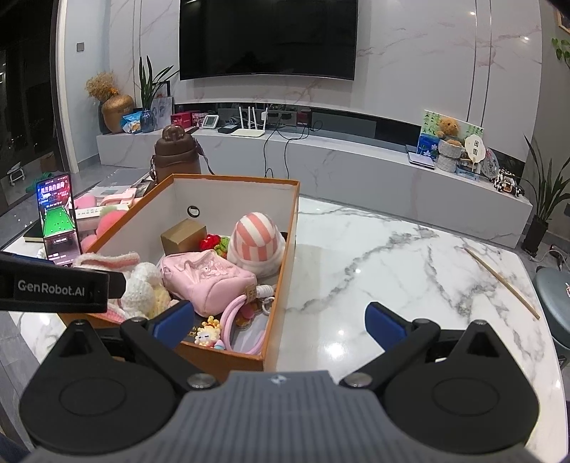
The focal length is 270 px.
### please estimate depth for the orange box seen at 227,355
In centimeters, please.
roughly 15.8 cm

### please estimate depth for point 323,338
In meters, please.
roughly 0.301 m

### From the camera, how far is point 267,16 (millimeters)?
roughly 1153 mm

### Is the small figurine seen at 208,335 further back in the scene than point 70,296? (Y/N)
Y

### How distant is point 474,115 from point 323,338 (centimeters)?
roughly 158.4 cm

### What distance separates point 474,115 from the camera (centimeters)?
roughly 111.5 cm

